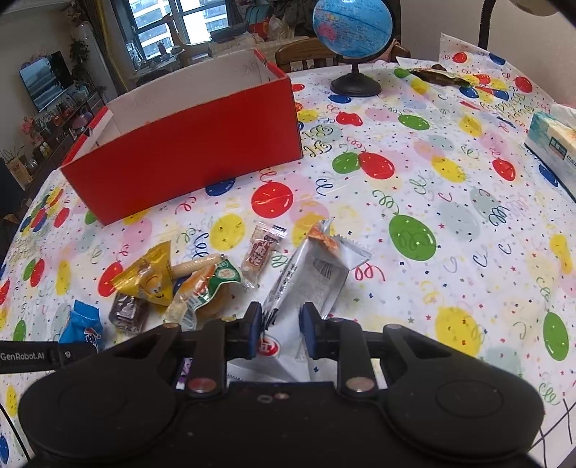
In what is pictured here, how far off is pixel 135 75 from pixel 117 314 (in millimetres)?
3673

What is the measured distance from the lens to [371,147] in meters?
0.309

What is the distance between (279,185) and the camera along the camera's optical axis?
0.949 feet

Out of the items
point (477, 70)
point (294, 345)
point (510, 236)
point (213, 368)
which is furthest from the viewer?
point (477, 70)

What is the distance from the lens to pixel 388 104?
1.244 ft

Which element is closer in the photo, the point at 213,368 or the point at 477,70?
the point at 213,368

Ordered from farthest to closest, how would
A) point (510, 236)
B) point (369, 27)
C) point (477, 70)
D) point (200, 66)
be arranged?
point (477, 70), point (200, 66), point (369, 27), point (510, 236)

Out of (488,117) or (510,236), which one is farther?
(488,117)

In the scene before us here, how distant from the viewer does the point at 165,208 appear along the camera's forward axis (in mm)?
300

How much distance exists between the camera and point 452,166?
10.69 inches

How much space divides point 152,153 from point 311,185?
0.175m

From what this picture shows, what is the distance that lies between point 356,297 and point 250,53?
1.325 feet

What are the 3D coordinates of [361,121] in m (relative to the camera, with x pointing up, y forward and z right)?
(0.181, 0.351, 0.115)

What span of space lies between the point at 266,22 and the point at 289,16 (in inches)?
13.97

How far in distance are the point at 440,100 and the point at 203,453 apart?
51.5 cm

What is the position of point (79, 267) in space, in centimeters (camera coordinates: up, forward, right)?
(-2.8, 26.8, -25.7)

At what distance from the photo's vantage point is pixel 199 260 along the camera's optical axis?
232mm

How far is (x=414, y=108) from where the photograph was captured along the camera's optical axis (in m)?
0.365

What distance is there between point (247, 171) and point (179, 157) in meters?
0.083

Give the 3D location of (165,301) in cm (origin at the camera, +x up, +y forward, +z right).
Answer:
(-4.8, 21.0, -10.0)

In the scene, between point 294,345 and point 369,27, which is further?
point 369,27

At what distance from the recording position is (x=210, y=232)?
0.264 m

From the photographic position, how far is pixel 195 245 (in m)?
0.257
